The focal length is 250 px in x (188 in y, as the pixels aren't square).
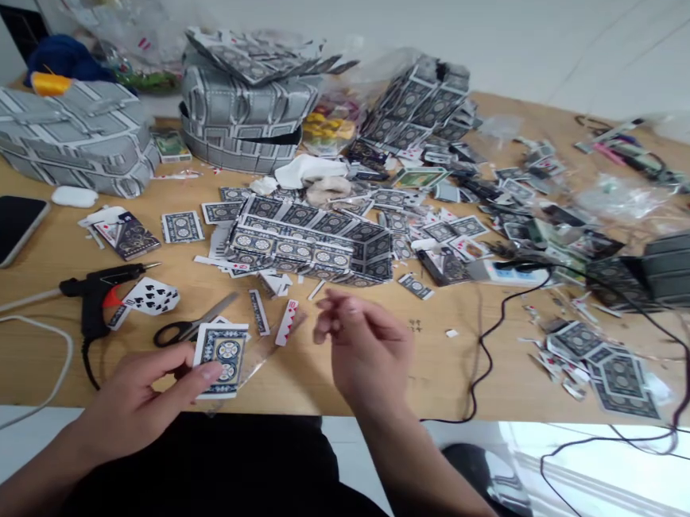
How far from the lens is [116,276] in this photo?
9.57 inches

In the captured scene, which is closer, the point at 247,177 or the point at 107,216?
the point at 107,216

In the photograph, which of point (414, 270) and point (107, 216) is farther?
point (414, 270)

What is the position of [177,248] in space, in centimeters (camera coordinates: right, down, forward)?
(-25.0, -2.0, 32.4)

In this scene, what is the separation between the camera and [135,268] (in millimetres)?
260

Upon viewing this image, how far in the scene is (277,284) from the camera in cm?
37.7

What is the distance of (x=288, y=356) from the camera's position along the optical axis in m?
0.334

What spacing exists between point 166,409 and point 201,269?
0.772 ft

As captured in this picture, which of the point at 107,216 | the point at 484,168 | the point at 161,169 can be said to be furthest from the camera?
the point at 484,168

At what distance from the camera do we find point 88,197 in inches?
10.88

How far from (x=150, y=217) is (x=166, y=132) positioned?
10.18 inches

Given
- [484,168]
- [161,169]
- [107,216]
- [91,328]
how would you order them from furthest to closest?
1. [484,168]
2. [161,169]
3. [107,216]
4. [91,328]

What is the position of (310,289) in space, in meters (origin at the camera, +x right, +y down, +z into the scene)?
(-0.054, 0.066, 0.402)

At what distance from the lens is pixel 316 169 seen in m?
0.496

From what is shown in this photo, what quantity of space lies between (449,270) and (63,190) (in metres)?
0.680

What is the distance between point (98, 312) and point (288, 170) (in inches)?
17.60

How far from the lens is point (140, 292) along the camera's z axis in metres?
0.268

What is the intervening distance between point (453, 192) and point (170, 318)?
0.689 meters

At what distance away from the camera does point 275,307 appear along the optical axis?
35.9cm

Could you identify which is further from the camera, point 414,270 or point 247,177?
point 414,270

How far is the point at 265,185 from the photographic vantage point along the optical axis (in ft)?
1.411

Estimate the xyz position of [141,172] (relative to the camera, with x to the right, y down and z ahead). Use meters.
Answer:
(-0.308, -0.182, 0.307)

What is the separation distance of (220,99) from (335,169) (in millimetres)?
262
